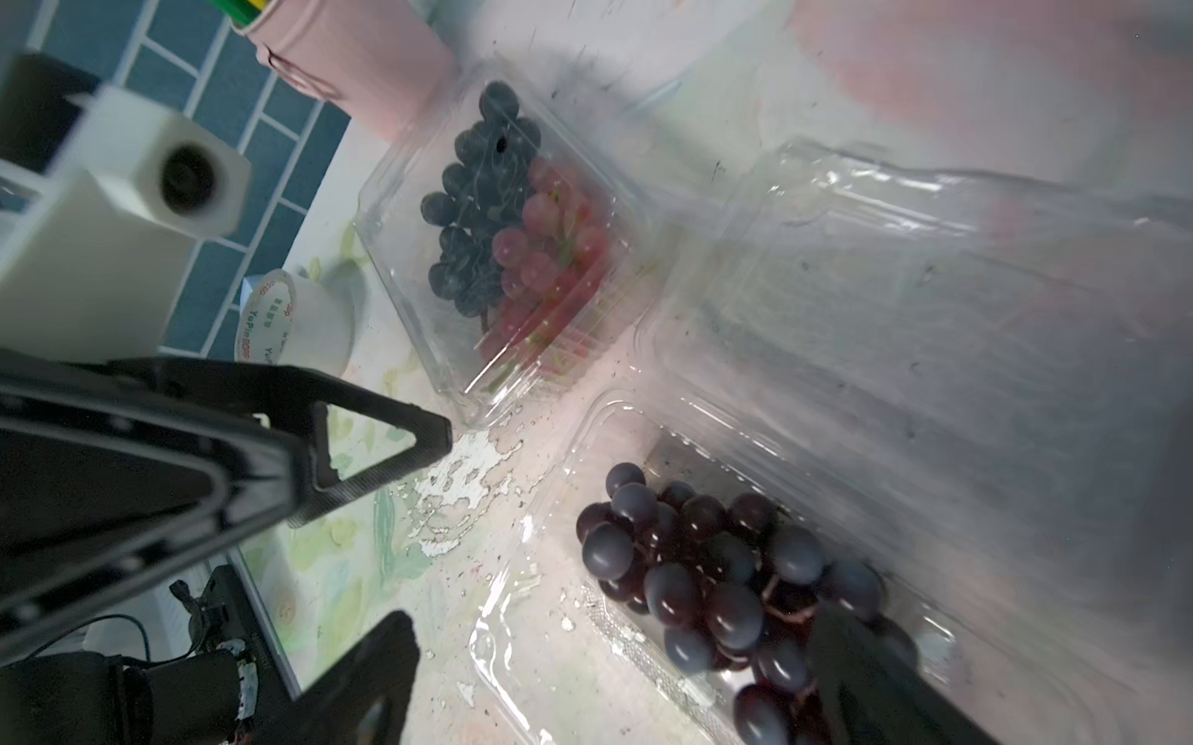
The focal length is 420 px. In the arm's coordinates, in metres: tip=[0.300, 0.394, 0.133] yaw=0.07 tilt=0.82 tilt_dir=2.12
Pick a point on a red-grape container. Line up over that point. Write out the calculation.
Red-grape container: at (507, 231)
Where the gripper would land: (666, 584)
Error right in the image ~ -0.077 m
Error up in the image ~ 0.143 m
Image right, in the arm's axes = (cos(yaw), sin(yaw)) = (cos(0.07), sin(0.07)) = (0.998, 0.070)
Image up, in the arm's axes = (-sin(yaw), cos(yaw)) = (-0.070, 0.998)
Move = error right * image right + error up * image up = -0.077 * (0.998, 0.070) + 0.143 * (-0.070, 0.998) = (-0.087, 0.137) m
Target = tip + move = (0.300, 0.394) + (-0.087, 0.137) = (0.213, 0.531) m
Length of the move = sqrt((-0.087)**2 + 0.137**2) = 0.162 m
Lined up to begin with (within 0.02 m)? 0.162 >= 0.02, so no
